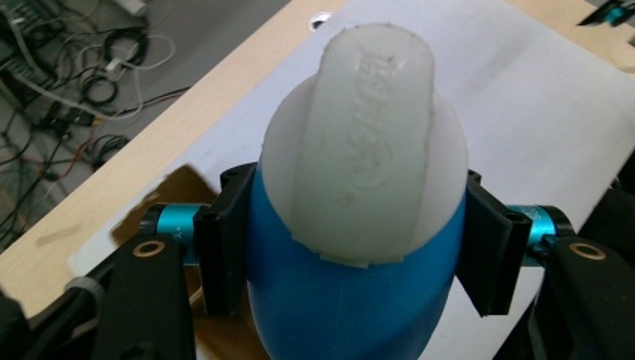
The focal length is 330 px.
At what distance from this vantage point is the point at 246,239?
0.09m

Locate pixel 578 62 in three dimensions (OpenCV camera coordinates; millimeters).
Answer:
(428, -193, 528)

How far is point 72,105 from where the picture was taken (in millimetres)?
1253

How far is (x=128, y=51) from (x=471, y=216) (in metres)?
1.58

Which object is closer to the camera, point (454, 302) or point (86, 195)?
point (454, 302)

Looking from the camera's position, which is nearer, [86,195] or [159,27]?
[86,195]

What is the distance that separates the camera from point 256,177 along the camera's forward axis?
3.43 inches

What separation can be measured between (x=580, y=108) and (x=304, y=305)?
0.61m

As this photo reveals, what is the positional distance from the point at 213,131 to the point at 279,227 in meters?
0.46

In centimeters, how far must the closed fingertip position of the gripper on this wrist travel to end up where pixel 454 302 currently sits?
38.4

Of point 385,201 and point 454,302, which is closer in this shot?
point 385,201

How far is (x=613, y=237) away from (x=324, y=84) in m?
0.57

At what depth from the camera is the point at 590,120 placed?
1.633ft

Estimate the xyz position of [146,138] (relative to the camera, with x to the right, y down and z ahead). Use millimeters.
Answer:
(-277, -67, 522)

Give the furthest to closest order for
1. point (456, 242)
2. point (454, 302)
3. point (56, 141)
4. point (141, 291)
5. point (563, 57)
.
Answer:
point (56, 141), point (563, 57), point (454, 302), point (456, 242), point (141, 291)

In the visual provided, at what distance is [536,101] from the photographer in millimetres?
510

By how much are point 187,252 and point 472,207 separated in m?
0.07

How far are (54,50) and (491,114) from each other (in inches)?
64.66

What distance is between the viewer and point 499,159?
48.2cm

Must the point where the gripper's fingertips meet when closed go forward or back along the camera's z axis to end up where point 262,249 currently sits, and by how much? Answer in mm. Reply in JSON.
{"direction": "back", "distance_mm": 31}

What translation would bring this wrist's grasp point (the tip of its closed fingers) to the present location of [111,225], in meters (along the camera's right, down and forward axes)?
(-0.308, 0.058, 0.353)

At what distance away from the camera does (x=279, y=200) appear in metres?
0.07

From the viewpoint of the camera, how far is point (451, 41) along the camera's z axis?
547 millimetres

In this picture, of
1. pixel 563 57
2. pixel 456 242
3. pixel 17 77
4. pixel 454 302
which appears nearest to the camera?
pixel 456 242

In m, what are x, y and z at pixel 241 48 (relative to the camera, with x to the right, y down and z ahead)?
(-0.135, -0.233, 0.575)

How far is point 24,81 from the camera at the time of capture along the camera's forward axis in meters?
1.29

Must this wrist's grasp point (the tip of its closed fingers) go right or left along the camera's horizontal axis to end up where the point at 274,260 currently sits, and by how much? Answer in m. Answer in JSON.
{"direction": "left", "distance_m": 0.020}
